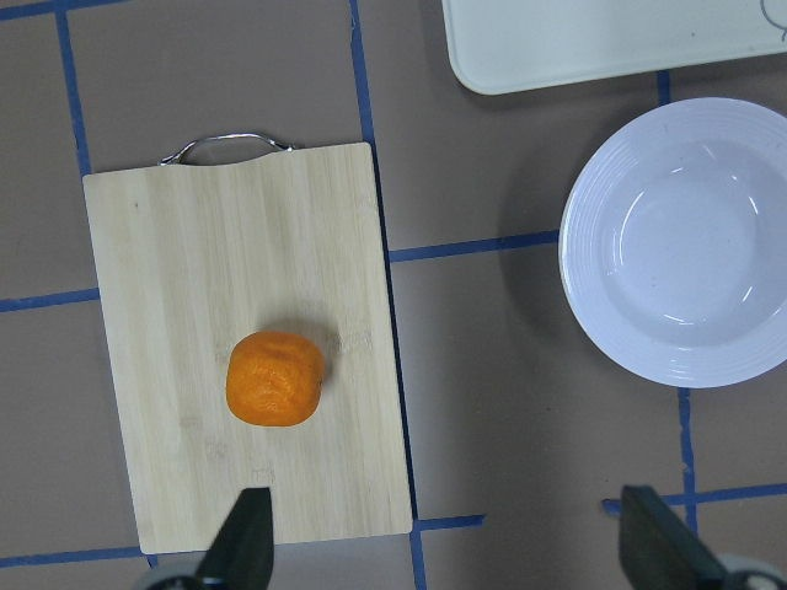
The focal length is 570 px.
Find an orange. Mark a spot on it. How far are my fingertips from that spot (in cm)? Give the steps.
Where the fingertips would meet: at (441, 501), depth ≈ 16.0 cm
Orange: at (276, 377), depth ≈ 41.4 cm
Ahead = object depth - fingertip depth = 41.4 - 16.0 = 25.4 cm
Right of the fingertips ≈ -10.0 cm
Down from the fingertips ≈ 0.1 cm
Straight-line distance = √(ahead² + right² + down²) = √(25.4² + (-10.0)² + 0.1²) = 27.3 cm
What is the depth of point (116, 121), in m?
0.48
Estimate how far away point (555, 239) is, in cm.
47.5
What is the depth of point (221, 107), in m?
0.47
